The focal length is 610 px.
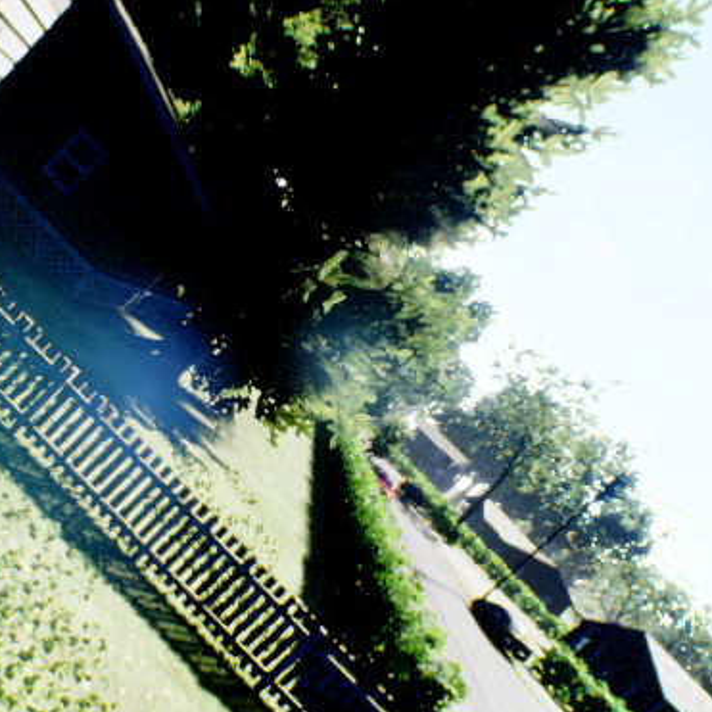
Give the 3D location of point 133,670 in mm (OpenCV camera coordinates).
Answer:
(-2474, 3488, 6350)

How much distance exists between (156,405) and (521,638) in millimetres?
25670

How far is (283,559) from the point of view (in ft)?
45.9

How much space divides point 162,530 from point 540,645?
56972 millimetres

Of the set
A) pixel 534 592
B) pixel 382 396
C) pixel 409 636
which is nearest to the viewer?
pixel 409 636

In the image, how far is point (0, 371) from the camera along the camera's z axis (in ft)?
26.6

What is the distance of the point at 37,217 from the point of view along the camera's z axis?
1614 cm

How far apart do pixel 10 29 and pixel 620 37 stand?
17.1 m

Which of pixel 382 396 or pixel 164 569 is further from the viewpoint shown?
pixel 382 396

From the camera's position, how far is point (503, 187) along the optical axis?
17626 mm

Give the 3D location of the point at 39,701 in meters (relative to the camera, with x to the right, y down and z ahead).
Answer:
(-2.76, 3.02, 4.87)

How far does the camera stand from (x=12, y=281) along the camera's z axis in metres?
13.1

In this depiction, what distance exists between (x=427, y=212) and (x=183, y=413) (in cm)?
876

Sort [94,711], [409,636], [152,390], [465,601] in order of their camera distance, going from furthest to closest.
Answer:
[465,601] → [152,390] → [409,636] → [94,711]

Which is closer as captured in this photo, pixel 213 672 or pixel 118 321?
pixel 213 672

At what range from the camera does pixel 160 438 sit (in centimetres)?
1334

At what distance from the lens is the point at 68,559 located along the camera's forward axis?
22.6 ft

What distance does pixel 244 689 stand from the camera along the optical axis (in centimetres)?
804

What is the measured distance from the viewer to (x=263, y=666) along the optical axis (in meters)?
8.36

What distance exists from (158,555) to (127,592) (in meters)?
0.84

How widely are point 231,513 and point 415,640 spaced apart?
4.81 m

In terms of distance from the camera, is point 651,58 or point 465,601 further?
point 465,601

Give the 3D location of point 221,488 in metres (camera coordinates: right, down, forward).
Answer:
(-3.29, 3.20, 14.28)
